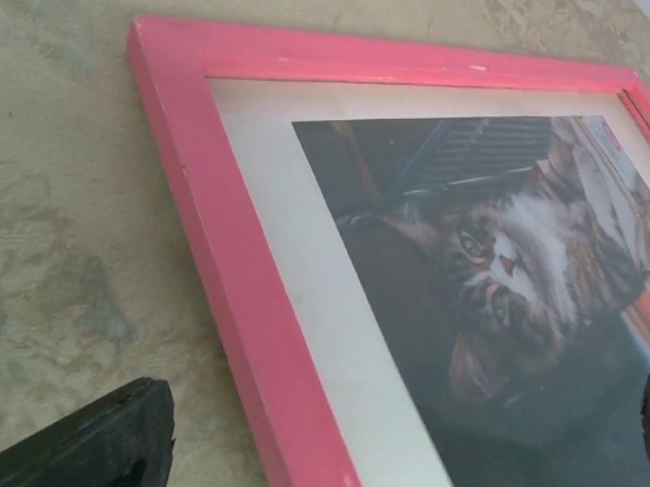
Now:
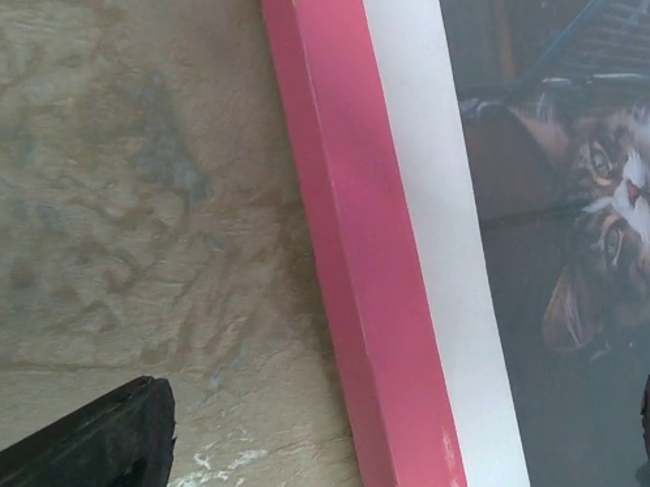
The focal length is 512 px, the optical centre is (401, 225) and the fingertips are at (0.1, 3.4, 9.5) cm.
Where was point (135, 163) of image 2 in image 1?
[79, 323]
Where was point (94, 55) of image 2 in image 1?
[50, 252]
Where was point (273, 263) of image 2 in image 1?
[185, 383]
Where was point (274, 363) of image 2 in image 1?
[186, 461]
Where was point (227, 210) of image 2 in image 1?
[149, 349]
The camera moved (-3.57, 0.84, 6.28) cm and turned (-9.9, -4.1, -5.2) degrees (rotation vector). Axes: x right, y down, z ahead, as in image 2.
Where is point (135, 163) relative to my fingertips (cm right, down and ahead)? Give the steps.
Same point in image 1: (79, 323)
Lens distortion: small
With the camera's turn undone = (79, 323) rotated by (9.9, 4.1, 5.2) degrees = (128, 205)
Parallax in y = 205 − 163 = 42 px
Pixels from centre = 205 − 225 = -20 px
Depth = (focal length × move down − pixels from centre × move ahead) / parallax = (512 × 0.84 − (-20) × 6.28) / 42 = (430.08 − (-125.6)) / 42 = 555.68 / 42 = 13.2 cm
Right of the camera = (x − centre x) × depth / focal length = (135 − 401) × 13.2 / 512 = -6.9 cm
Down from the camera = (y − centre y) × depth / focal length = (163 − 225) × 13.2 / 512 = -1.6 cm
From the fingertips = (right, down, depth) − fingertips = (-6.9, -1.6, 13.2) − (0.1, 3.4, 9.5) = (-7.0, -5.0, 3.7) cm
Between the fingers? no
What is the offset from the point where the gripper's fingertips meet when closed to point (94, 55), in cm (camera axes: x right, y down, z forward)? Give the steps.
Same point in image 1: (50, 252)
Lens distortion: small
With the camera's turn undone = (50, 252) rotated by (9.9, 4.1, 5.2) degrees = (101, 135)
Parallax in y = 135 − 55 = 80 px
Pixels from centre = 135 − 225 = -90 px
Depth = (focal length × move down − pixels from centre × move ahead) / parallax = (512 × 0.84 − (-90) × 6.28) / 80 = (430.08 − (-565.2)) / 80 = 995.28 / 80 = 12.4 cm
Right of the camera = (x − centre x) × depth / focal length = (94 − 401) × 12.4 / 512 = -7.4 cm
Down from the camera = (y − centre y) × depth / focal length = (55 − 225) × 12.4 / 512 = -4.1 cm
From the fingertips = (right, down, depth) − fingertips = (-7.4, -4.1, 12.4) − (0.1, 3.4, 9.5) = (-7.5, -7.5, 2.9) cm
Between the fingers? no
